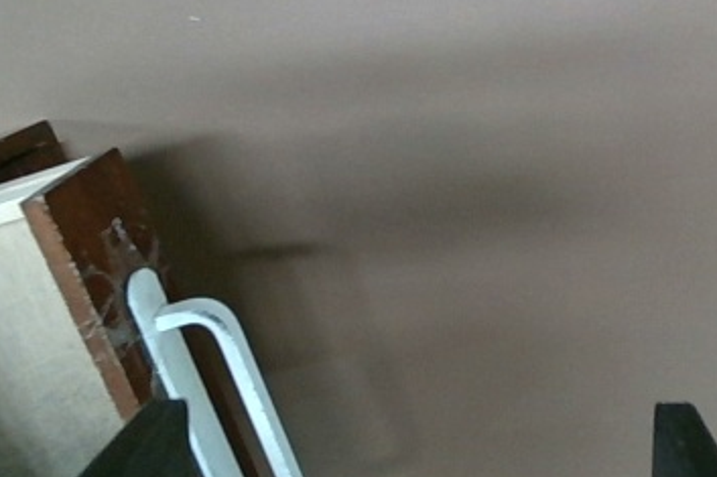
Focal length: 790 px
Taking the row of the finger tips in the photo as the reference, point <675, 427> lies below it.
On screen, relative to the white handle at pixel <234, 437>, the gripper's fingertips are higher.
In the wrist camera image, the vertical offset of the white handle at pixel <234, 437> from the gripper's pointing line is 6 inches down.
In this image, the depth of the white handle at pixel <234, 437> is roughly 15 inches.
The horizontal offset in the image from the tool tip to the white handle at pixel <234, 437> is 4 inches to the left.
